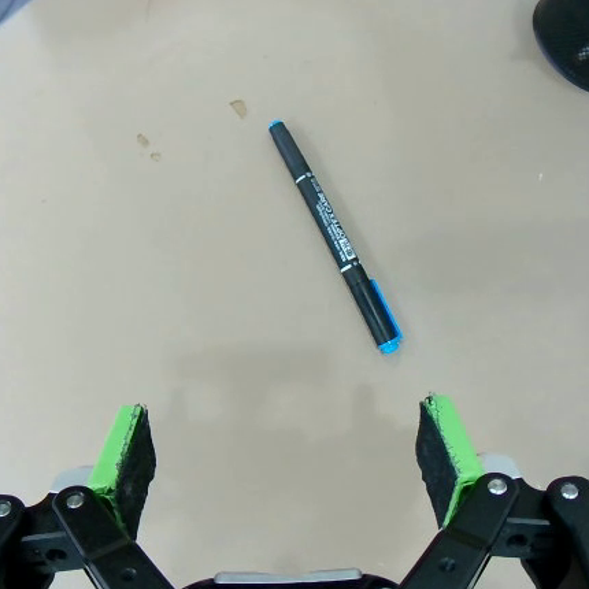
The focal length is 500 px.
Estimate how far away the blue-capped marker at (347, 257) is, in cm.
25.7
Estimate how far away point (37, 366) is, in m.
0.268
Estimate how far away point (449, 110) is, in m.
0.248
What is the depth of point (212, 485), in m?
0.246
